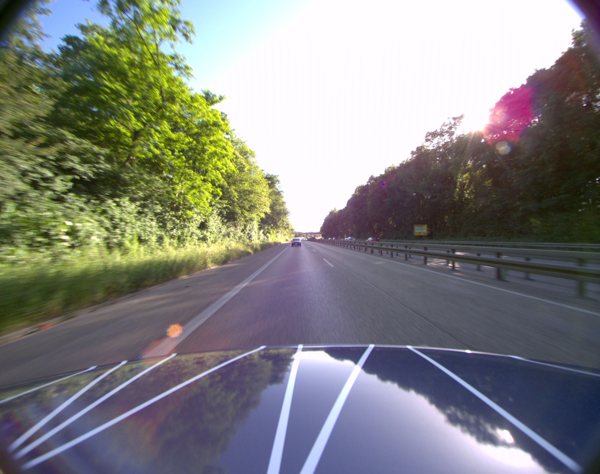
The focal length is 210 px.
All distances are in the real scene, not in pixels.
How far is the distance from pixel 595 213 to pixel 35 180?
34.1 metres

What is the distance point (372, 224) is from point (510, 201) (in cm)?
4741

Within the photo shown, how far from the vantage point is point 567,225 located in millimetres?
18569

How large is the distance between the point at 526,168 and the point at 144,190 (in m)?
35.9

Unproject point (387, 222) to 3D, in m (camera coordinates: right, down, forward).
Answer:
(23.55, -4.61, 57.46)

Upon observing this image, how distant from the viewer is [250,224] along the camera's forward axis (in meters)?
32.3

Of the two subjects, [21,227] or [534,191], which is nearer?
[21,227]

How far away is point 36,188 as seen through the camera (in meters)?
7.70

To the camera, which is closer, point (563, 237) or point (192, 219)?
point (192, 219)

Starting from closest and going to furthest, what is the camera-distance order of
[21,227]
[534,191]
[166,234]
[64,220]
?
[21,227] → [64,220] → [166,234] → [534,191]

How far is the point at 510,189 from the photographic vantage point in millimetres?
25312

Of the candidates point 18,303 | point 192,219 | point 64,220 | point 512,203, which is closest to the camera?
point 18,303

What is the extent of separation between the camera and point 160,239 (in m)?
13.0

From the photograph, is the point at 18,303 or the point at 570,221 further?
the point at 570,221

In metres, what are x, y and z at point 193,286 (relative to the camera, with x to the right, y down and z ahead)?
(-4.01, 1.74, 7.82)

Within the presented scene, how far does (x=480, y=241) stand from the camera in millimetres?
24955

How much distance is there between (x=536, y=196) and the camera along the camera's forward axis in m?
20.2

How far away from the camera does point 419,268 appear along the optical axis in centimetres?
1011

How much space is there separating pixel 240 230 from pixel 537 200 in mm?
34860

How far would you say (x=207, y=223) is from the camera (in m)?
18.6

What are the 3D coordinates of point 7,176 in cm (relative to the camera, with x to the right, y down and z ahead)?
(-904, -194, 649)

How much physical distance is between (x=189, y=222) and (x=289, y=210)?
36454mm

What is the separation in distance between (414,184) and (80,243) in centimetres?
3947
